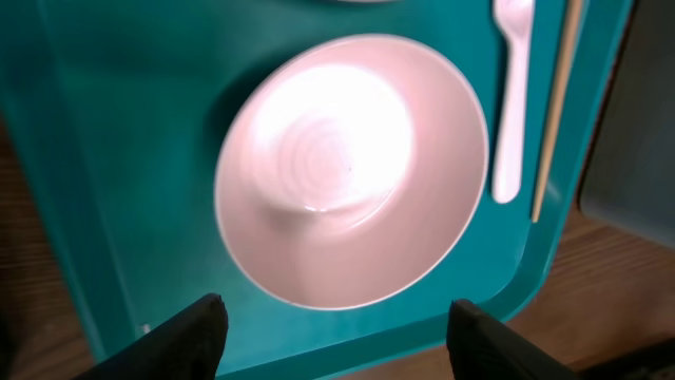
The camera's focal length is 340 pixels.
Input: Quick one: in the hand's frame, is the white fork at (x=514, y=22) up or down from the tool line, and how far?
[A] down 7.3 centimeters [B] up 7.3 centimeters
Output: B
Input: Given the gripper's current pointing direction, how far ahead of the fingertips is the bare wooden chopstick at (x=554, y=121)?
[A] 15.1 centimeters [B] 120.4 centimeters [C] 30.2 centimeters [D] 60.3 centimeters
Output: A
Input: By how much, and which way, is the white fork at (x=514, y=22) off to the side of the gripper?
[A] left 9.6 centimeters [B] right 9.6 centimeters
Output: B
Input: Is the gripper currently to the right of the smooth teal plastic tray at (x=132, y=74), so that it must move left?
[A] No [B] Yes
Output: B
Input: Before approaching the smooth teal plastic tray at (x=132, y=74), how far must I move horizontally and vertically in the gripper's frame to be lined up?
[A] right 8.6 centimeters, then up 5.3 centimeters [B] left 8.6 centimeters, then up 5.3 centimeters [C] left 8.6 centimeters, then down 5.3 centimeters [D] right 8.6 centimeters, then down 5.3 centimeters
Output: B
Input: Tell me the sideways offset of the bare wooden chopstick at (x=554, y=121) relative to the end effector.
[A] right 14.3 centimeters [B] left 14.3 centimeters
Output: A
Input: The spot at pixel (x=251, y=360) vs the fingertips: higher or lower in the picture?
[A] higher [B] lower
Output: B
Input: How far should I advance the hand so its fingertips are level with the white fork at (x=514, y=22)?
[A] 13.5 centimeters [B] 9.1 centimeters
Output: A
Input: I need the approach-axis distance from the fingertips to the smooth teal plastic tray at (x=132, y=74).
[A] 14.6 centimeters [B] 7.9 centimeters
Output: B
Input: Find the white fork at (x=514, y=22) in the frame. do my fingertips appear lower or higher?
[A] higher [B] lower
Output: B
